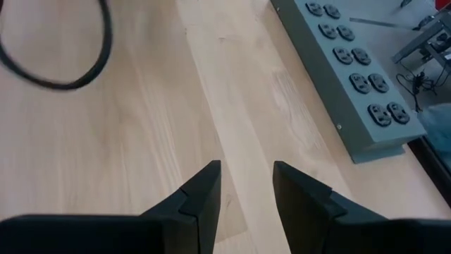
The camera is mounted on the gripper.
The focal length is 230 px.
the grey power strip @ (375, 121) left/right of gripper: right
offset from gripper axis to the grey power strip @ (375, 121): 0.172 m to the right, 0.034 m down
